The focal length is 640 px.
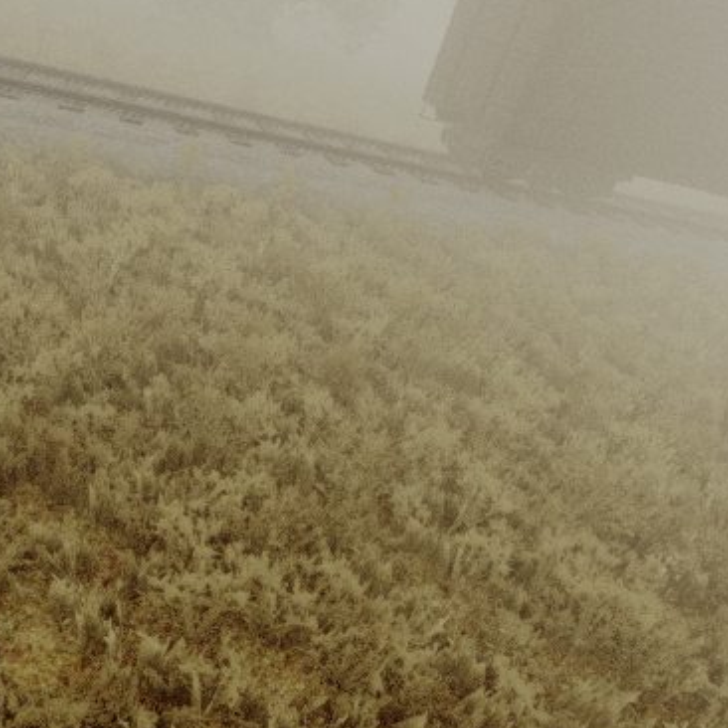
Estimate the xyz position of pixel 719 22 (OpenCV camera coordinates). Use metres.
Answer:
(6.32, -6.22, 12.90)

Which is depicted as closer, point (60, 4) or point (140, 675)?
point (140, 675)

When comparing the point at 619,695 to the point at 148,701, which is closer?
the point at 148,701

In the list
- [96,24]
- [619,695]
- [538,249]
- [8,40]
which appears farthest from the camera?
[96,24]

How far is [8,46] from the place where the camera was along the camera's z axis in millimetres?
14029

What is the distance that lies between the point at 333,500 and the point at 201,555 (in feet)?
4.43

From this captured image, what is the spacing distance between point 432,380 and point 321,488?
2.55m

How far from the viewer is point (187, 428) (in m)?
4.99

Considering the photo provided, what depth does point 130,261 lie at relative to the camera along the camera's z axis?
7.19 metres

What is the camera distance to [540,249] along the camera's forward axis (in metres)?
12.4

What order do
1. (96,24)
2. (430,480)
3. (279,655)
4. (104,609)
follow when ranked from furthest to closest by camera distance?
1. (96,24)
2. (430,480)
3. (279,655)
4. (104,609)

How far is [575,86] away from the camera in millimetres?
12494

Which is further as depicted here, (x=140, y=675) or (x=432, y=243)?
(x=432, y=243)

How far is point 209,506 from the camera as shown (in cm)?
437

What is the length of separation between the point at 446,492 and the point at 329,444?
114 centimetres

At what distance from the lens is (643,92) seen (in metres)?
13.1

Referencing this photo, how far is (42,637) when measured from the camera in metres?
3.42

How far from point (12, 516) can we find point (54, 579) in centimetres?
60

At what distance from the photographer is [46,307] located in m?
5.48

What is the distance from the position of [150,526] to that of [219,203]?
6.85 meters

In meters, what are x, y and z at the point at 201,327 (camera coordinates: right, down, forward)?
(-1.70, -0.37, 6.39)

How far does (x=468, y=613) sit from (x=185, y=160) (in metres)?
8.29

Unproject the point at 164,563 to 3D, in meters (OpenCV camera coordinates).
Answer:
(-1.28, 1.27, 3.87)
